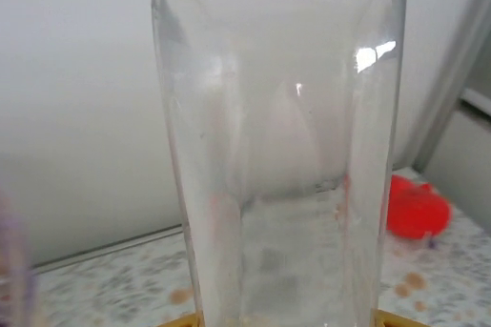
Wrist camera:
Determine whether the red plush toy is wider than 0.07 m. Write 1 for yes and 0 for no. 1
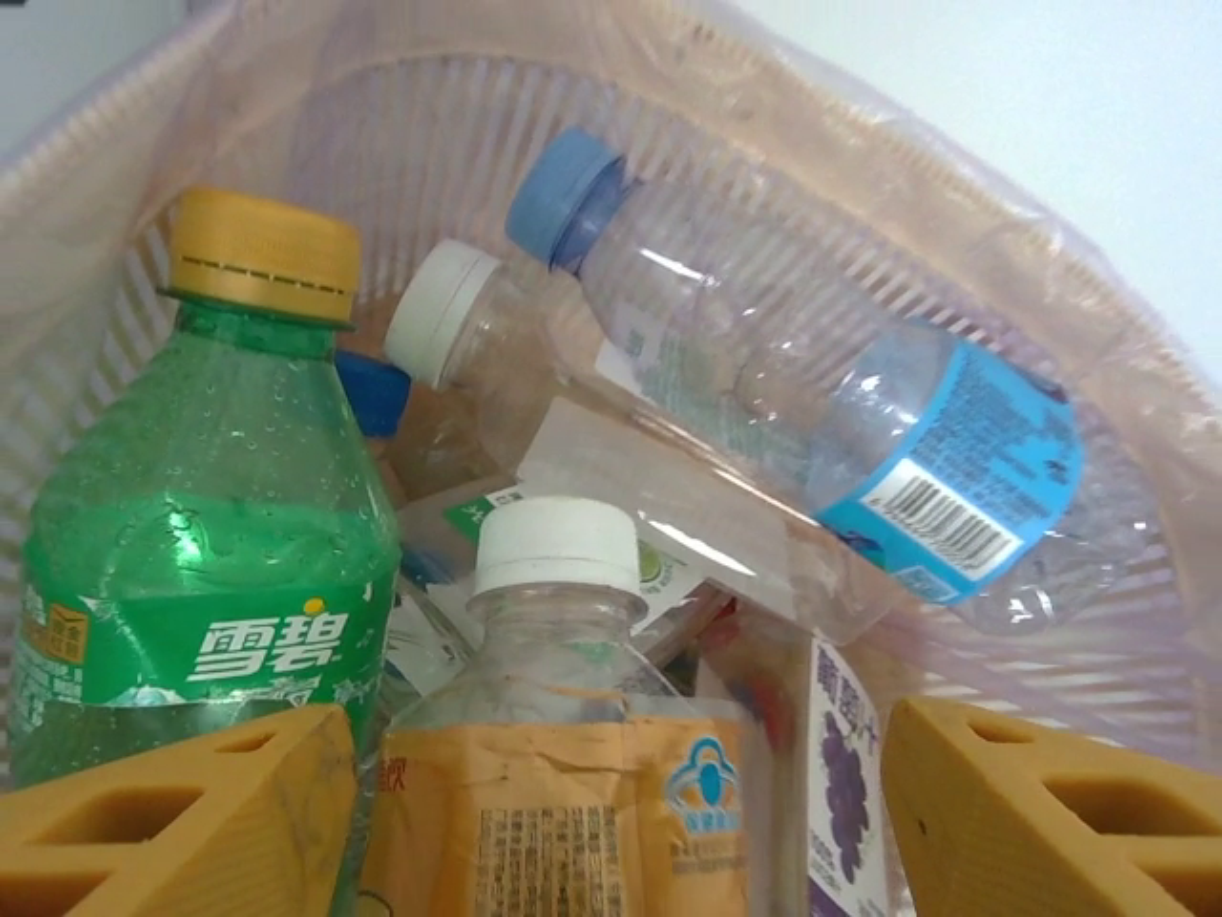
Determine whether the yellow cap is wider than 0.03 m. Write 1 for yes and 0 for no. 0
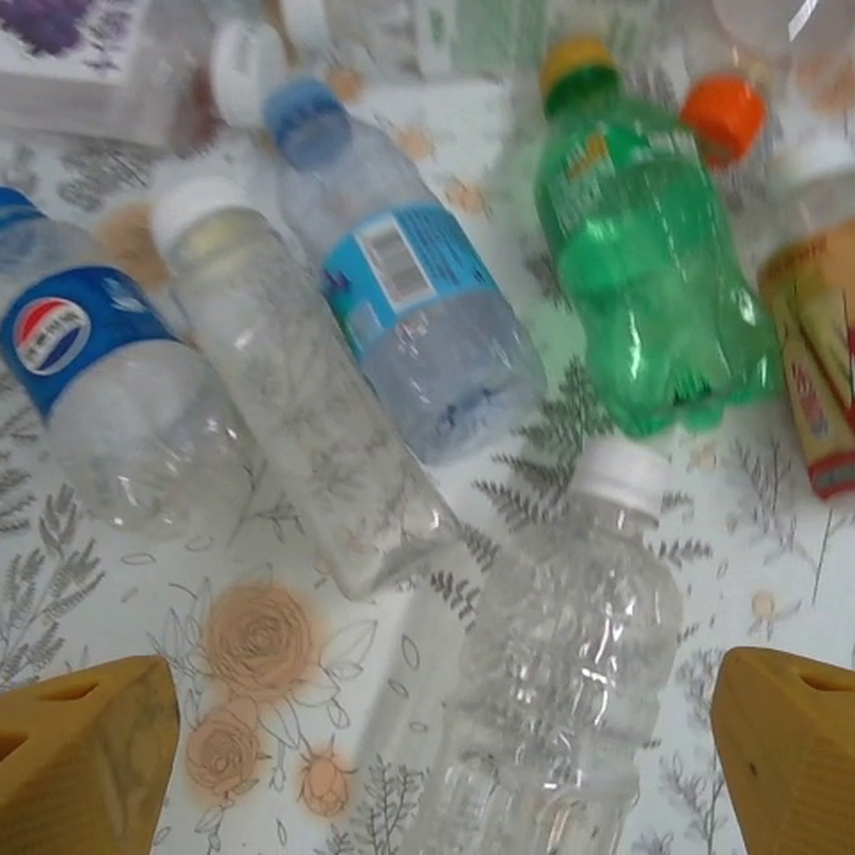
Determine whether the blue-capped bottle seen at 444,351 is wider than 0.11 m. Write 1 for yes and 0 for no. 0
